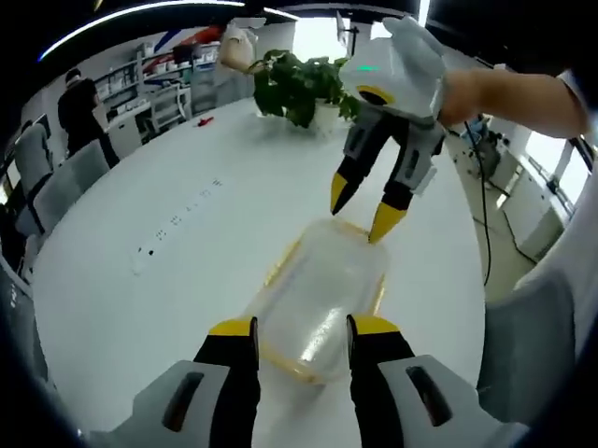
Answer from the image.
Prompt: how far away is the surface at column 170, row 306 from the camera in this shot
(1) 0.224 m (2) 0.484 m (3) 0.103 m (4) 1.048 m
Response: (1) 0.224 m

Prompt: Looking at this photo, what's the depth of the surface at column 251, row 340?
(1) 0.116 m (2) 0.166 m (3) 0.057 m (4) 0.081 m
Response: (4) 0.081 m

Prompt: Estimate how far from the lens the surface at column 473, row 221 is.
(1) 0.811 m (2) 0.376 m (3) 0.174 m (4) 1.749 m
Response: (2) 0.376 m

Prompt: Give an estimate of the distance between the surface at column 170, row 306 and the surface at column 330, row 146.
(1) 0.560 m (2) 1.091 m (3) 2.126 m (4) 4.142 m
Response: (1) 0.560 m

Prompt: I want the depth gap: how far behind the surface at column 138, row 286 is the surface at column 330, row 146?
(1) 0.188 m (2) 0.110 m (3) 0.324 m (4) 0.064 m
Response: (3) 0.324 m

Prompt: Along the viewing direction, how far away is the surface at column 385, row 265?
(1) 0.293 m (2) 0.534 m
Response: (1) 0.293 m

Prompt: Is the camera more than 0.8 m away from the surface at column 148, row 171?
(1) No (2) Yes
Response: (1) No

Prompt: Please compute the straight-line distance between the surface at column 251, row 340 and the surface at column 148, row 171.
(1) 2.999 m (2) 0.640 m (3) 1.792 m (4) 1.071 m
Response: (2) 0.640 m

